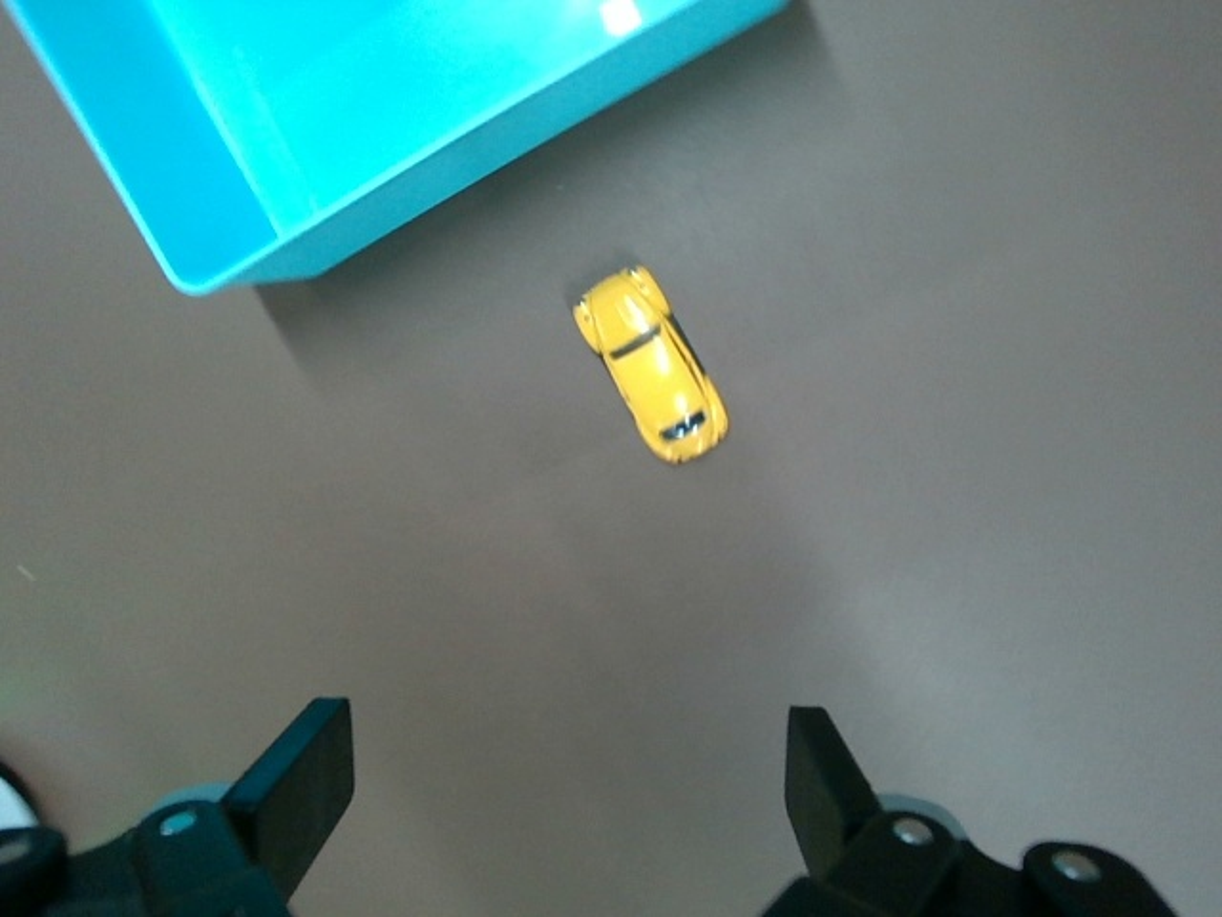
The physical width of the car comes out to 4 centimetres.
The distance separating the car at column 655, row 362 and the bin at column 189, row 174 is roughly 25 centimetres.
